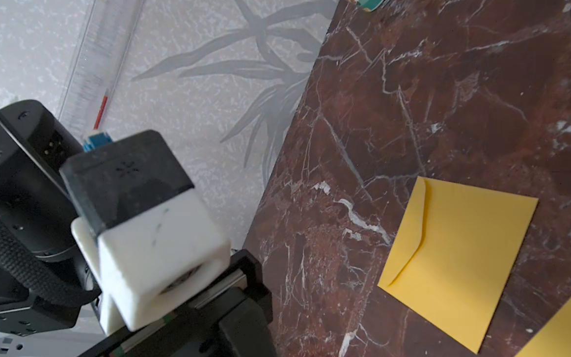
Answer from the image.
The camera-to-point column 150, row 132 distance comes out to 105 millimeters.
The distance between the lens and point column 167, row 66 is 638 millimeters.
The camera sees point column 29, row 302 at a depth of 192 millimeters.
